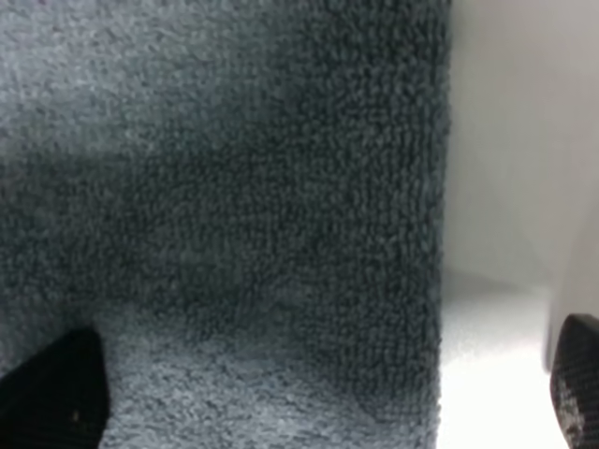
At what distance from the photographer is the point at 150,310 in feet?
0.405

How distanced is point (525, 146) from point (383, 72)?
0.108ft

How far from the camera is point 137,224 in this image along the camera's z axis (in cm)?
11.8

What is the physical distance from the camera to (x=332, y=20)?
4.23 inches

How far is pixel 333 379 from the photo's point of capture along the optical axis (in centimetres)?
12.7

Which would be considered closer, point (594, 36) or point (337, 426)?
point (594, 36)

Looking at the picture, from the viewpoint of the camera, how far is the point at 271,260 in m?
0.120

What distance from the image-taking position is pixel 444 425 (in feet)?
0.436

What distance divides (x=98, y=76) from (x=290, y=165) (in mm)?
41

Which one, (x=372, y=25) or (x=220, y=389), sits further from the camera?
(x=220, y=389)

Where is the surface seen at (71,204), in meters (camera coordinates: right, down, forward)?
(-0.047, -0.004, 0.118)

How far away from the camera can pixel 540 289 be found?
12.4 cm

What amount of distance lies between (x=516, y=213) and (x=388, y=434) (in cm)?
5.7

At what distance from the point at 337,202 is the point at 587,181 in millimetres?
51

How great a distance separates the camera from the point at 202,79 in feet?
0.363

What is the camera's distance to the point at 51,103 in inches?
4.42

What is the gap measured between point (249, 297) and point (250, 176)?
1.05 inches

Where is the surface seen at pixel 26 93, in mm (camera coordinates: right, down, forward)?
(-53, -25, 112)

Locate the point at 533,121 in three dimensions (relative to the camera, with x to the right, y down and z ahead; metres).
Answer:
(0.046, -0.020, 0.114)
